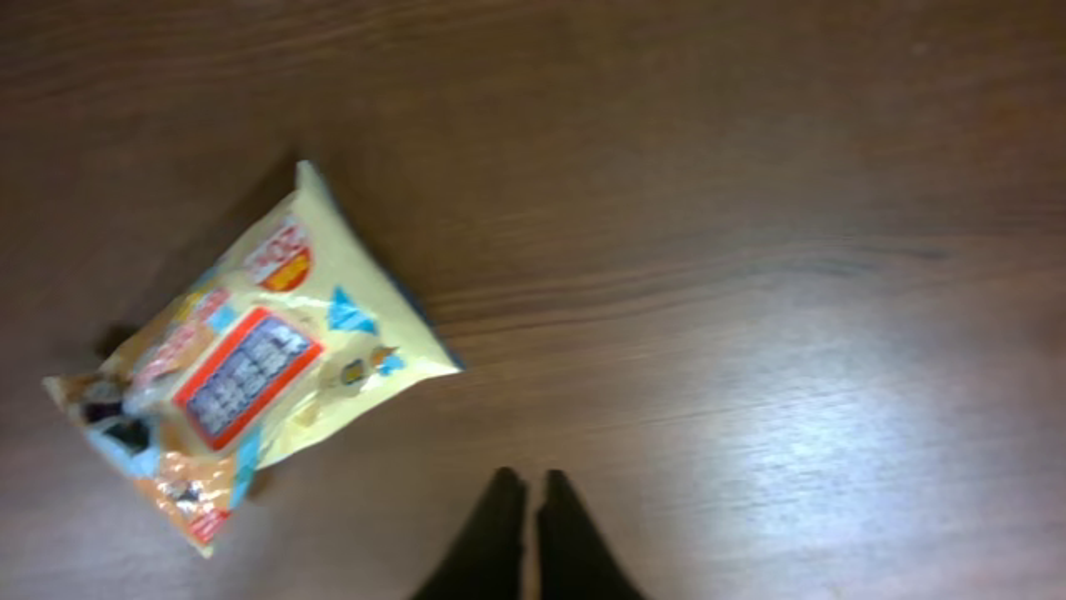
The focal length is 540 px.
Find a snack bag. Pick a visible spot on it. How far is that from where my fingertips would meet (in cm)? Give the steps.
Where the fingertips would meet: pixel (526, 496), depth ~ 9.5 cm
Snack bag: pixel (293, 340), depth ~ 29.9 cm
Forward = object depth - fingertip depth = 29.9 - 9.5 = 20.4 cm
Right of the fingertips ~ -13.0 cm
Down from the fingertips ~ -1.1 cm
Straight-line distance = sqrt(forward**2 + right**2 + down**2) = sqrt(20.4**2 + (-13.0)**2 + (-1.1)**2) = 24.2 cm
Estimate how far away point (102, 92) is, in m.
0.29
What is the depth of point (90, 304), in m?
0.32
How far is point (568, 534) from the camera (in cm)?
6.8
